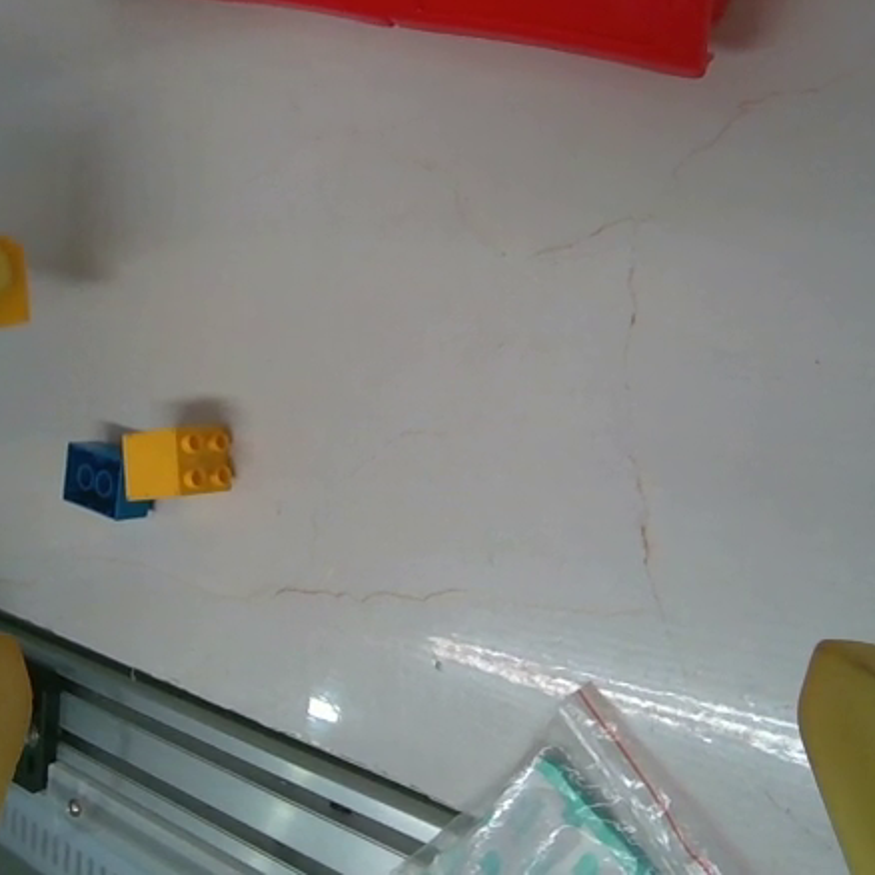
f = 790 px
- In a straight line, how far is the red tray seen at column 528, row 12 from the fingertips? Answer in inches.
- 9.1 inches
